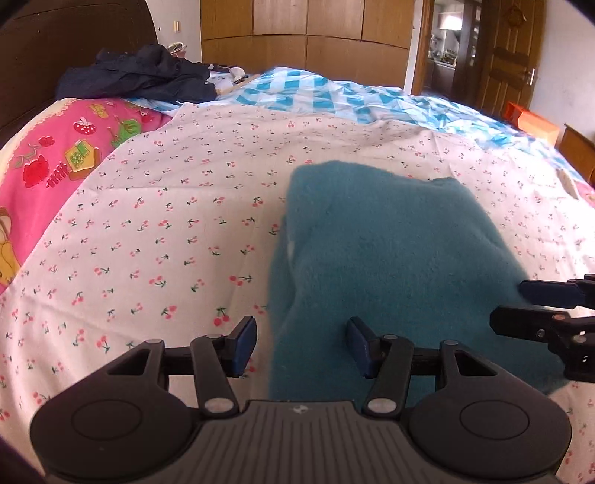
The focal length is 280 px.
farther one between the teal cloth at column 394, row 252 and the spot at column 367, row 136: The spot at column 367, row 136
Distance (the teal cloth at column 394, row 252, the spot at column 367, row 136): 16.3 inches
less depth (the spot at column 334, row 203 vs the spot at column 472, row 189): The spot at column 334, row 203
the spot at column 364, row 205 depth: 8.6 inches
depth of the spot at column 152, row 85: 20.4 inches
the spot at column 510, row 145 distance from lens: 22.1 inches
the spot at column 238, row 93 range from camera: 26.7 inches
